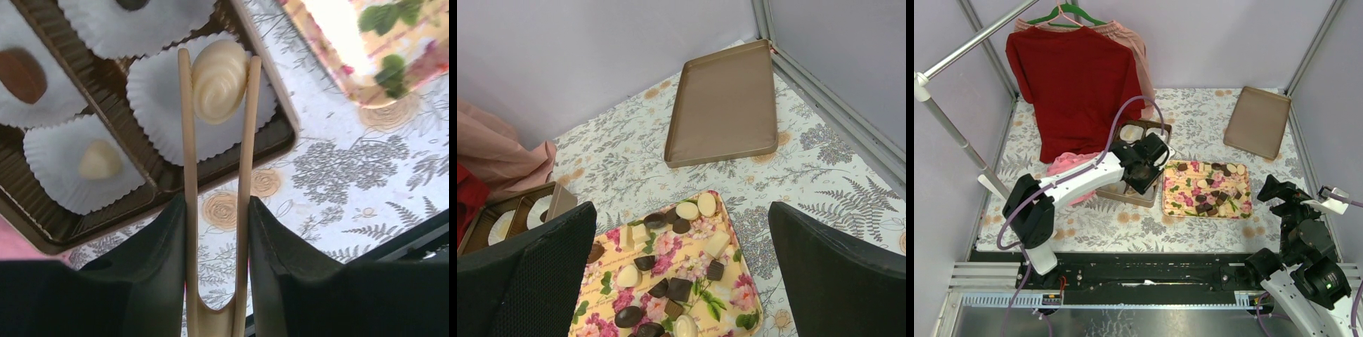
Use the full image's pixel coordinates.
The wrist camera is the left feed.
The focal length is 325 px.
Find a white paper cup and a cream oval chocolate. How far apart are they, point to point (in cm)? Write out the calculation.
White paper cup: pixel (157, 122), depth: about 22.2 cm
Cream oval chocolate: pixel (218, 80), depth: about 13.8 cm
Offset across the image: about 4.4 cm
Depth offset = 22.2 - 13.8 = 8.4 cm
Total distance = sqrt(offset across the image^2 + depth offset^2) = sqrt(4.4^2 + 8.4^2) = 9.5 cm
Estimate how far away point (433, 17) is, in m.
0.191
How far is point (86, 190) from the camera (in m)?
0.252
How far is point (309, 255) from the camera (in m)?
0.080
